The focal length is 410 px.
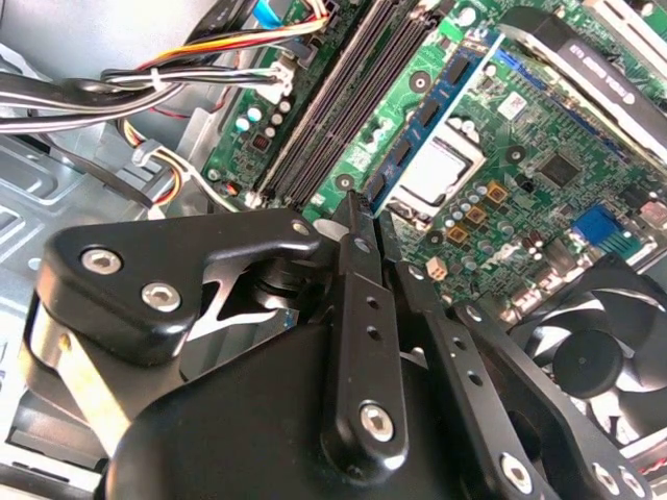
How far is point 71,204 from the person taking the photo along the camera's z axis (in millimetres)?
191

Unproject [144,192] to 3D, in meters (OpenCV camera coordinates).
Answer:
(-0.101, -0.029, 0.221)

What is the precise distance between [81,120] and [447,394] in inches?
7.41

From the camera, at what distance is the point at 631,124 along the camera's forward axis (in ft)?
0.549

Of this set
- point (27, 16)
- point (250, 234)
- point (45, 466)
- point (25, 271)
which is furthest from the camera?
point (27, 16)

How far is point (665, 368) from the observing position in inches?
7.12

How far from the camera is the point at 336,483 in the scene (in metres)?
0.062

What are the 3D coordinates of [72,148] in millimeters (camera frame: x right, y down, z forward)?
(-127, -48, 200)

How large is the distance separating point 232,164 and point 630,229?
0.252m

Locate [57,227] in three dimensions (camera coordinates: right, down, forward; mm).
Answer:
(-120, -8, 178)

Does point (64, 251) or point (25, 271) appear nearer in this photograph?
point (64, 251)

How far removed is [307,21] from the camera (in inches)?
7.35

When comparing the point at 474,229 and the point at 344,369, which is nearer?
the point at 344,369

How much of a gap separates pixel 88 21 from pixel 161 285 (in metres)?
0.237

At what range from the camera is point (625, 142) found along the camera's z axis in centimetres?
17.4

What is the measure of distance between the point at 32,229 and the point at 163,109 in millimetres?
119

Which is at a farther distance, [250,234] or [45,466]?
[45,466]

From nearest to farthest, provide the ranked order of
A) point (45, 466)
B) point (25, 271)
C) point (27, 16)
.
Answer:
1. point (25, 271)
2. point (45, 466)
3. point (27, 16)

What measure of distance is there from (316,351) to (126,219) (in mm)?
154

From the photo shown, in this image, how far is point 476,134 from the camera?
24.1cm

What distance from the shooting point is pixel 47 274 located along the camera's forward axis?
0.070 metres

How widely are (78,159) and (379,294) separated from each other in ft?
0.548

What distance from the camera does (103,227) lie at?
0.082 meters
